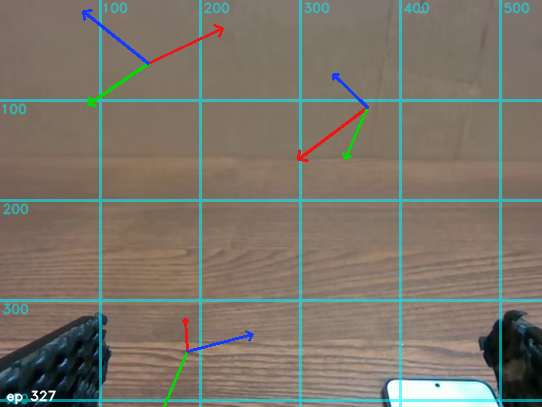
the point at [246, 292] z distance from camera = 13.8 in.
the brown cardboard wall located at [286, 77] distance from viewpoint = 22.4 in.
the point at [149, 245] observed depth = 16.4 in.
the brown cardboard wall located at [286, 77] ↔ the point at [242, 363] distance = 16.7 in.
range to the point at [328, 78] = 22.3 in.
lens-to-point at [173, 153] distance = 24.8 in.
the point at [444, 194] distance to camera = 20.1 in.
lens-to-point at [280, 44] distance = 21.6 in.
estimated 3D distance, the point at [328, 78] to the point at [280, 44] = 3.4 in.
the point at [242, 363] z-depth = 11.3 in.
